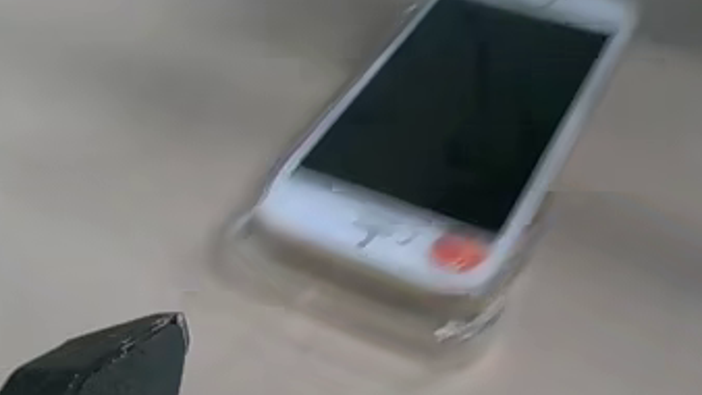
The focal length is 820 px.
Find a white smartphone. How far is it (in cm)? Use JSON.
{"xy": [420, 181], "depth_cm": 19.1}
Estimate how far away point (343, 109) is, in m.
0.209
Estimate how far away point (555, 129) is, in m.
0.214
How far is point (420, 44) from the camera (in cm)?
23.2
